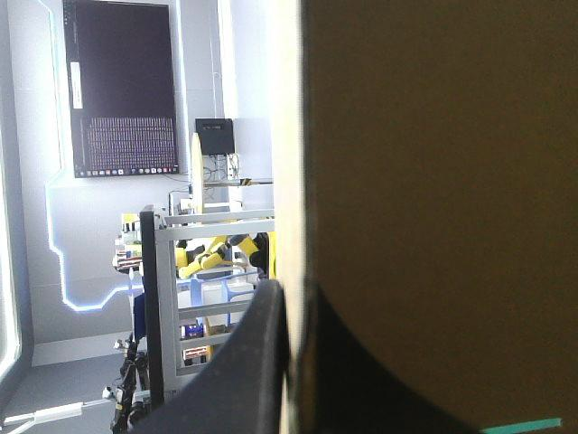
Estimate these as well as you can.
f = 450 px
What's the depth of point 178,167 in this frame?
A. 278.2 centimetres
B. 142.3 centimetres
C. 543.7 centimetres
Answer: C.
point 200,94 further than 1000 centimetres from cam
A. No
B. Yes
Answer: A.
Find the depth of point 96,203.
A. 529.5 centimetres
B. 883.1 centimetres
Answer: A.
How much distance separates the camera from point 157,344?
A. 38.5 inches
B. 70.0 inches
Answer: B.
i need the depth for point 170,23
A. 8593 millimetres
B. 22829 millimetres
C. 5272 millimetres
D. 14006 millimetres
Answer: C.
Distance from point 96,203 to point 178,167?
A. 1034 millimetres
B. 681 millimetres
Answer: A.
